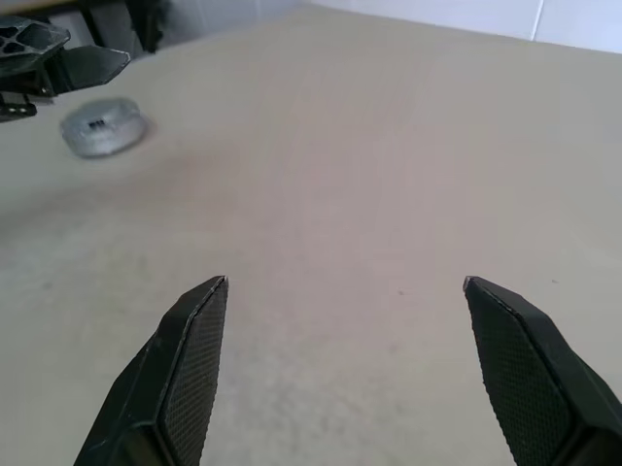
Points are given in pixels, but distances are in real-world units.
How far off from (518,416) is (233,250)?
9.28 inches

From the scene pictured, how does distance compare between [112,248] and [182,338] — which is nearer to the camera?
[182,338]

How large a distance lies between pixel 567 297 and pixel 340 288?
133 millimetres

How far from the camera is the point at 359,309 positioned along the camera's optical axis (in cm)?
23.4

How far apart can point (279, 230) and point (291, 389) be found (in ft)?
0.425

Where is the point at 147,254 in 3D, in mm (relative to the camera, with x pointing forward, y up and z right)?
(301, -18, -126)

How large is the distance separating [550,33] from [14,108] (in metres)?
0.624

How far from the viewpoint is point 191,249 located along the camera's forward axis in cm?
29.7

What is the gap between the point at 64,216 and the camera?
0.355 m

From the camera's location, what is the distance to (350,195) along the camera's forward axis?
318mm

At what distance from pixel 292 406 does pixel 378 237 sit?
0.132 m

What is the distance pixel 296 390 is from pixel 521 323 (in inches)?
5.87

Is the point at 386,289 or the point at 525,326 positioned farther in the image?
the point at 386,289

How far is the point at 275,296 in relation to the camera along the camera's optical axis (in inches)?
9.91

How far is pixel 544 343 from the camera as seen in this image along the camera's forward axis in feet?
0.238

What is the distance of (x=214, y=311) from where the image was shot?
0.093m

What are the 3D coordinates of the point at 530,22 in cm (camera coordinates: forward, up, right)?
(53.0, 29.4, 31.3)

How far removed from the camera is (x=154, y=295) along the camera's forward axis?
0.270 metres

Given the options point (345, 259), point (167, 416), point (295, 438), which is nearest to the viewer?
point (167, 416)

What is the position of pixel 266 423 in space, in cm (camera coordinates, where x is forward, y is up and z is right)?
(19.2, -9.7, -2.0)

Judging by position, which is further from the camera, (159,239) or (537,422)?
(159,239)

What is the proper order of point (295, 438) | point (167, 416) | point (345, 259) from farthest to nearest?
1. point (345, 259)
2. point (295, 438)
3. point (167, 416)

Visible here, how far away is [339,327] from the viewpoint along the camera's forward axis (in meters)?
0.227
